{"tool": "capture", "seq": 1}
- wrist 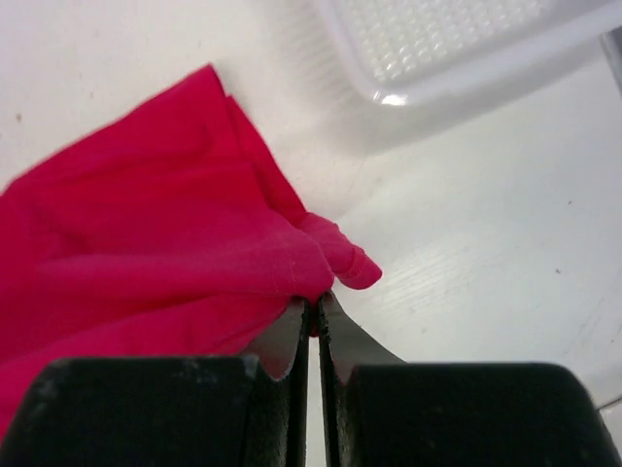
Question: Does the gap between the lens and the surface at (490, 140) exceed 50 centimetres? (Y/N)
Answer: N

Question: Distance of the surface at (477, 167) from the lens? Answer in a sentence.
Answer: The surface at (477, 167) sits 36.2 centimetres from the camera.

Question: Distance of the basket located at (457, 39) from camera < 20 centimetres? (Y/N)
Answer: N

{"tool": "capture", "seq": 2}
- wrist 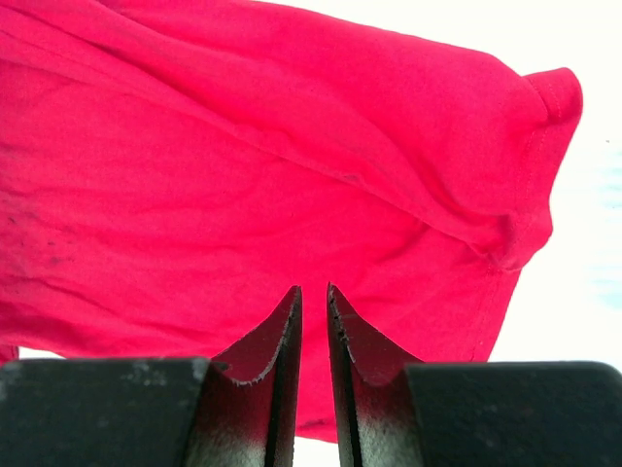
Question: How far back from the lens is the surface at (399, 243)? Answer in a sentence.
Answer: The image puts the surface at (399, 243) at a depth of 26.4 centimetres.

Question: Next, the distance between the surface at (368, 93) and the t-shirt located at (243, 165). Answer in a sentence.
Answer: From the surface at (368, 93) to the t-shirt located at (243, 165) it is 10.1 centimetres.

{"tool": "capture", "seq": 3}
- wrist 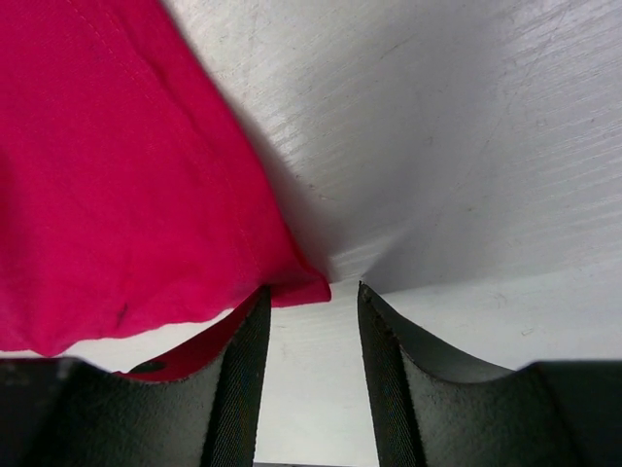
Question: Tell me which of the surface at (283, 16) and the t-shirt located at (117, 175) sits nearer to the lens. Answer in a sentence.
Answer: Out of the surface at (283, 16) and the t-shirt located at (117, 175), closest to the camera is the surface at (283, 16).

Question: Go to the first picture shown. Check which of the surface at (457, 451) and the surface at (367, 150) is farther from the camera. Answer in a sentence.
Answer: Checking the surface at (457, 451) against the surface at (367, 150), the farther from the camera turns out to be the surface at (367, 150).

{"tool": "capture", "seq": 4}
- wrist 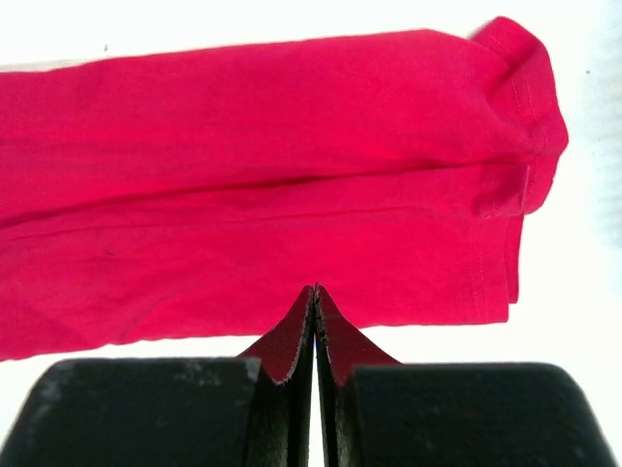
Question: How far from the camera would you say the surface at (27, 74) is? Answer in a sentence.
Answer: The image puts the surface at (27, 74) at a depth of 21.7 centimetres.

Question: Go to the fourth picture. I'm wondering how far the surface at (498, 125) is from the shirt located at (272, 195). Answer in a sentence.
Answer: The shirt located at (272, 195) and the surface at (498, 125) are 13.6 centimetres apart.

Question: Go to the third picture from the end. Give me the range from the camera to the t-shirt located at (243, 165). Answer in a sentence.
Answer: The camera sees the t-shirt located at (243, 165) at a depth of 27.3 centimetres.

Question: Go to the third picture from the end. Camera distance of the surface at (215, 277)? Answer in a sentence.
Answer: Along the camera's viewing axis, the surface at (215, 277) is 29.4 centimetres out.

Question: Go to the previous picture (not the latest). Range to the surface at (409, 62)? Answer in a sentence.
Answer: The surface at (409, 62) has a depth from the camera of 9.0 centimetres.

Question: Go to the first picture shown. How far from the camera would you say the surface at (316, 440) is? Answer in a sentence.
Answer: The surface at (316, 440) has a depth from the camera of 37.4 centimetres.

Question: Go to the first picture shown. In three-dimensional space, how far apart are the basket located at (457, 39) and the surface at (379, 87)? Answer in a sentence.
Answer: A string stretched from the basket located at (457, 39) to the surface at (379, 87) would measure 8.5 centimetres.

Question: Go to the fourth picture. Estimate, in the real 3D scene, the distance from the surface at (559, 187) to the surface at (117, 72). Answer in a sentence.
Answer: The 3D distance between the surface at (559, 187) and the surface at (117, 72) comes to 28.4 centimetres.

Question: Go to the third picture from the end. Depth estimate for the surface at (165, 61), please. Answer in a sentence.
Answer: The range from the camera to the surface at (165, 61) is 24.7 centimetres.

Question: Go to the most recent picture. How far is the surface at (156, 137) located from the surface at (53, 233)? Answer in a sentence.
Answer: The direct distance between the surface at (156, 137) and the surface at (53, 233) works out to 9.9 centimetres.

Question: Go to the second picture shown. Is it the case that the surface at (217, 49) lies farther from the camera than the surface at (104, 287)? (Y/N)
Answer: N

